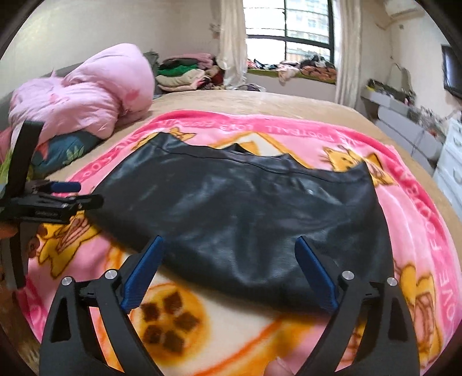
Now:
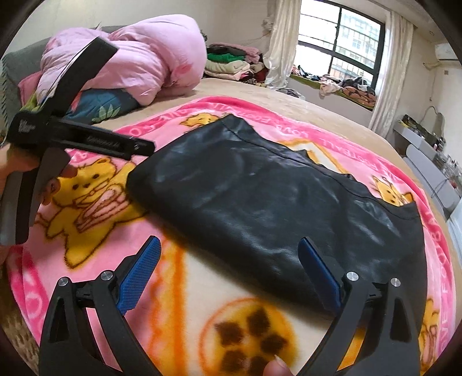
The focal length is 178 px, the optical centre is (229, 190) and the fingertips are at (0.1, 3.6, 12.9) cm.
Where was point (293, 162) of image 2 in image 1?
[213, 160]
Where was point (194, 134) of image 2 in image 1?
[129, 158]
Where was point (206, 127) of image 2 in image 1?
[139, 150]
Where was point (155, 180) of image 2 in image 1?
[102, 205]
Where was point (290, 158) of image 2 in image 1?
[211, 157]
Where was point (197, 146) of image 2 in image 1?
[130, 169]
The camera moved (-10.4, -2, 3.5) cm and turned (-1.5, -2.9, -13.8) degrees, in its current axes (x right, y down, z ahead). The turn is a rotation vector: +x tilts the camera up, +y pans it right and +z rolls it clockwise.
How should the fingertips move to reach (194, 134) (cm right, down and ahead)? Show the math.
Match in image 1: (129, 158)
Lens distortion: too large to triangulate
Estimated depth ~ 27.5 cm
Right of the camera ~ -5.6 cm
Down from the camera ~ -9.1 cm
Offset = (right, down, depth) - fingertips = (-5.6, -9.1, 27.5) - (0.1, 3.6, 12.9) = (-5.7, -12.7, 14.6) cm
Between the fingers? no
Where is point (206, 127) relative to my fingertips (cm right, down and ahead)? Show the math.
Match in image 1: (139, 150)
Lens distortion: too large to triangulate
Estimated depth ~ 29.4 cm
Right of the camera ~ -4.0 cm
Down from the camera ~ -10.8 cm
Offset = (right, down, depth) - fingertips = (-4.0, -10.8, 29.4) - (0.1, 3.6, 12.9) = (-4.1, -14.4, 16.5) cm
Between the fingers? no
